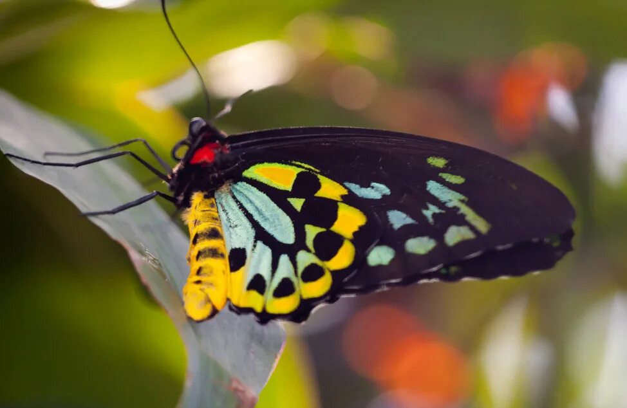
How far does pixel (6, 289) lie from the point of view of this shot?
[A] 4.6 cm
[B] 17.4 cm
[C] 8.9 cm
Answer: [B]
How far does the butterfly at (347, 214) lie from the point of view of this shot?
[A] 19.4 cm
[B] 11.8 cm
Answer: [A]
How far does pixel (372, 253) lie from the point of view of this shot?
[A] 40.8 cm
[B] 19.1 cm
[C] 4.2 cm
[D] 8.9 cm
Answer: [B]
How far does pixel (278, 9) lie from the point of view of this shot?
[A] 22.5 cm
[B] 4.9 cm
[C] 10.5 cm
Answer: [A]
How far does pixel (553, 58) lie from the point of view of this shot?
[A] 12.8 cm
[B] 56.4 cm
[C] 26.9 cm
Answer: [C]
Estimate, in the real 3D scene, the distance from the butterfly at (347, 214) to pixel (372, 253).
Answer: 1.0 cm
